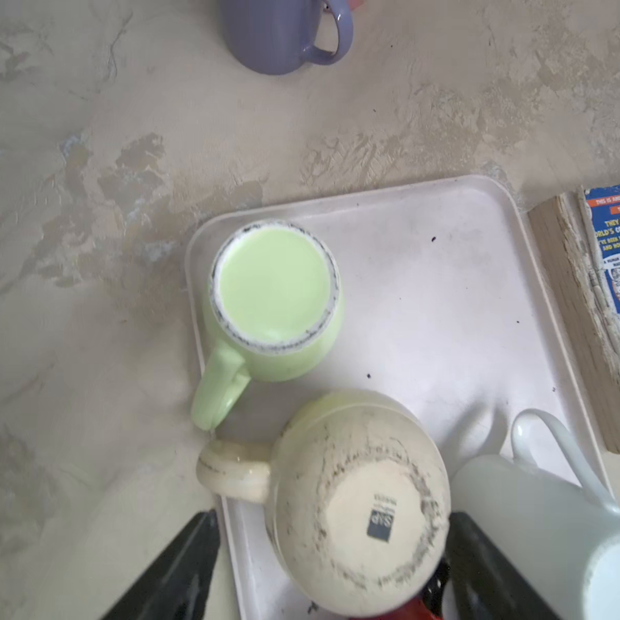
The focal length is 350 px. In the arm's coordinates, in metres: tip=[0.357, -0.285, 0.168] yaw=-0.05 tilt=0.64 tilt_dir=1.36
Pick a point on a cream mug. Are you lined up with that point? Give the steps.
Cream mug: at (347, 483)
Where the gripper would land if lowered vertically: (311, 438)
Error right in the picture ≈ 0.016 m
Error up in the picture ≈ -0.016 m
Picture right, in the arm's axes = (cos(yaw), sin(yaw)) = (cos(-0.05), sin(-0.05)) = (0.999, -0.050)
Picture up, in the arm's axes = (-sin(yaw), cos(yaw)) = (0.050, 0.999)
Move = error right * picture right + error up * picture up = 0.016 * (0.999, -0.050) + (-0.016) * (0.050, 0.999) = (0.015, -0.017) m
Goal = tip + move = (0.357, -0.285) + (0.015, -0.017) = (0.372, -0.302) m
Length of the move = sqrt(0.015^2 + (-0.017)^2) = 0.023 m
Lined up (within 0.02 m)? 0.023 >= 0.02, so no
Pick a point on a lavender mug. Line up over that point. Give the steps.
Lavender mug: at (267, 29)
Where the gripper would land if lowered vertically: (311, 438)
Error right in the picture ≈ -0.029 m
Error up in the picture ≈ 0.260 m
Picture right, in the arm's axes = (cos(yaw), sin(yaw)) = (cos(-0.05), sin(-0.05)) = (0.999, -0.050)
Picture up, in the arm's axes = (-sin(yaw), cos(yaw)) = (0.050, 0.999)
Move = error right * picture right + error up * picture up = -0.029 * (0.999, -0.050) + 0.260 * (0.050, 0.999) = (-0.016, 0.261) m
Goal = tip + move = (0.357, -0.285) + (-0.016, 0.261) = (0.341, -0.024) m
Length of the move = sqrt((-0.016)^2 + 0.261^2) = 0.261 m
Lined up before moving (within 0.02 m)? 0.261 >= 0.02, so no
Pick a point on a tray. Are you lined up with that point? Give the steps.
Tray: at (450, 339)
Where the gripper would land if lowered vertically: (311, 438)
Error right in the picture ≈ 0.115 m
Error up in the picture ≈ 0.050 m
Picture right, in the arm's axes = (cos(yaw), sin(yaw)) = (cos(-0.05), sin(-0.05)) = (0.999, -0.050)
Picture up, in the arm's axes = (-sin(yaw), cos(yaw)) = (0.050, 0.999)
Move = error right * picture right + error up * picture up = 0.115 * (0.999, -0.050) + 0.050 * (0.050, 0.999) = (0.117, 0.044) m
Goal = tip + move = (0.357, -0.285) + (0.117, 0.044) = (0.474, -0.241) m
Length of the move = sqrt(0.117^2 + 0.044^2) = 0.125 m
Lined up (within 0.02 m)? 0.125 >= 0.02, so no
